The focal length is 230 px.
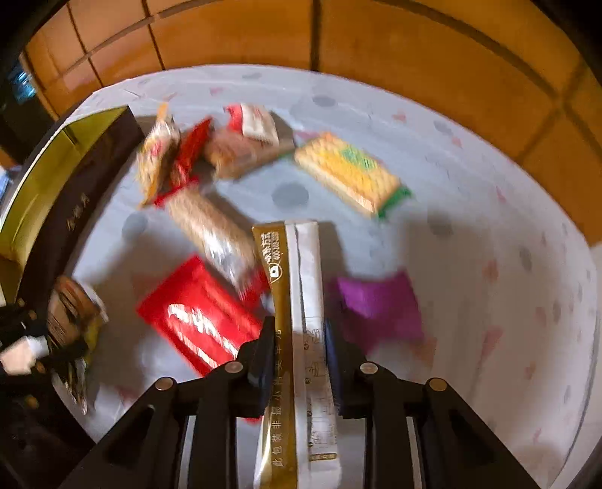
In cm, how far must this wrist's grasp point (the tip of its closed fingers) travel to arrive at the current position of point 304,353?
2.4

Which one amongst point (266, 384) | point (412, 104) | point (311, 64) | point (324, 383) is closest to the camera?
point (266, 384)

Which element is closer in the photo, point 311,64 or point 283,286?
point 283,286

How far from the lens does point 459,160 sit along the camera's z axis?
0.212 metres

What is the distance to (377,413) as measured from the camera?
56 millimetres

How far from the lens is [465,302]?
0.508 feet

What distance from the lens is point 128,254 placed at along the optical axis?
0.161 metres

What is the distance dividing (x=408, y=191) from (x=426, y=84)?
232 mm

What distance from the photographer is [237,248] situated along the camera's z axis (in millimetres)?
147

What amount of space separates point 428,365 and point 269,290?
12.9cm

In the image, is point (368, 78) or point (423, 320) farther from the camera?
point (368, 78)

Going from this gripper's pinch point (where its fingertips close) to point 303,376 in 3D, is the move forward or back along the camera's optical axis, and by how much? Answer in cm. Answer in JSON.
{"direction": "back", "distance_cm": 3.0}

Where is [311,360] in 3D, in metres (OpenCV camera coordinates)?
(0.006, 0.048, 0.105)

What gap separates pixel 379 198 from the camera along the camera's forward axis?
0.548 feet

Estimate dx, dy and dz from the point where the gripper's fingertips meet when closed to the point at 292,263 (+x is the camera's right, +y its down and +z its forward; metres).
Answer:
(-0.005, -0.036, 0.003)

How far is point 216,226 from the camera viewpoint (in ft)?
0.497

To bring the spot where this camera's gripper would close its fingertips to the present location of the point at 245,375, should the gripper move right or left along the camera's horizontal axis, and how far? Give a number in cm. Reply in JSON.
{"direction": "left", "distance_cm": 2.0}

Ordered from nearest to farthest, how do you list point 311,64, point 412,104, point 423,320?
point 423,320 → point 412,104 → point 311,64

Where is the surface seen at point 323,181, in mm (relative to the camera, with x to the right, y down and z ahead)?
(20, -66, 182)

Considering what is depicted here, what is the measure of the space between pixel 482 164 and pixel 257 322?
1.072ft

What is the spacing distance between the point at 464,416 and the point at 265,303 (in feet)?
0.431

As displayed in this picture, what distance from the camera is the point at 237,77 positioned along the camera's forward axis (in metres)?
0.263

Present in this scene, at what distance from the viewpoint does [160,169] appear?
0.153 metres

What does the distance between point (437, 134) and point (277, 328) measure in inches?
11.75

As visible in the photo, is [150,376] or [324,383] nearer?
[324,383]

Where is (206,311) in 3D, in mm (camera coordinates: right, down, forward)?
(-59, 32, 137)

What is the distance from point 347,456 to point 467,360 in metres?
0.119
